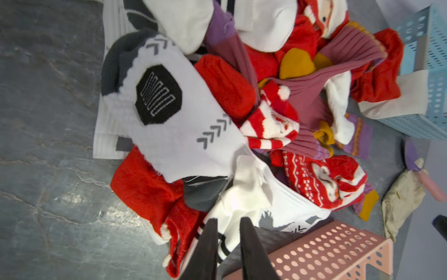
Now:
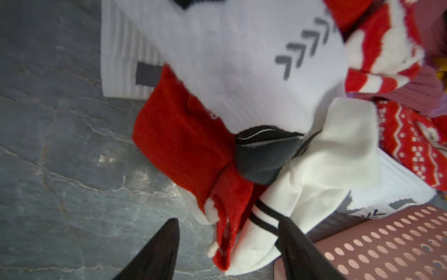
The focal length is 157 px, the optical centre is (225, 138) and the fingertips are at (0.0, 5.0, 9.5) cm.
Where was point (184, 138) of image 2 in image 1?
[146, 184]
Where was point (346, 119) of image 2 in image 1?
[244, 168]
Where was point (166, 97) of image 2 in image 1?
[134, 161]
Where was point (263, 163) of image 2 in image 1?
[201, 197]
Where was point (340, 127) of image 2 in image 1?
[242, 172]
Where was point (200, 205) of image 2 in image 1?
[157, 229]
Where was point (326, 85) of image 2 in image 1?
[234, 148]
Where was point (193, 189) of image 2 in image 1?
[151, 218]
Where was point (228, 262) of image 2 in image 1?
[179, 271]
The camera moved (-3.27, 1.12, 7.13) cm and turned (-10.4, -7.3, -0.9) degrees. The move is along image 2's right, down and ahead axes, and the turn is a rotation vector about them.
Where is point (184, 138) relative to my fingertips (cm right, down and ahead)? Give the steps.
In image 1: (146, 184)
Lens distortion: small, but non-square pixels can throw off triangulation
Depth by eye ≈ 9.5 cm
Right of the camera = (x - centre x) * depth / focal length = (184 - 225) * 9.5 / 157 = -2.5 cm
Down from the camera = (y - centre y) * depth / focal length = (138 - 138) * 9.5 / 157 = 0.0 cm
From the fingertips = (right, down, depth) - fingertips = (-2.5, 0.0, 9.5) - (0.0, 5.0, 9.5) = (-2.5, -5.0, 0.0) cm
Between the fingers? no
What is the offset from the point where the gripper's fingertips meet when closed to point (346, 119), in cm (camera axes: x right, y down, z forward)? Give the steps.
In image 1: (244, 168)
Lens distortion: small
With the camera's turn undone = (244, 168) rotated by (10.4, 7.3, 0.9) degrees = (264, 140)
Shift in x = 264 - 346 = -82 px
Pixels from centre = 264 - 225 = 39 px
Depth = (focal length * move right - pixels from centre * move ahead) / shift = (157 * (-3.27) - 39 * 7.13) / (-82) = (-513.39 - 278.07) / (-82) = -791.46 / (-82) = 9.7 cm
Right of the camera ≈ 7.4 cm
Down from the camera ≈ -1.0 cm
From the fingertips = (right, down, depth) - fingertips = (7.4, -1.0, 9.7) - (0.0, 5.0, 9.5) = (7.4, -6.0, 0.2) cm
Between the fingers? no
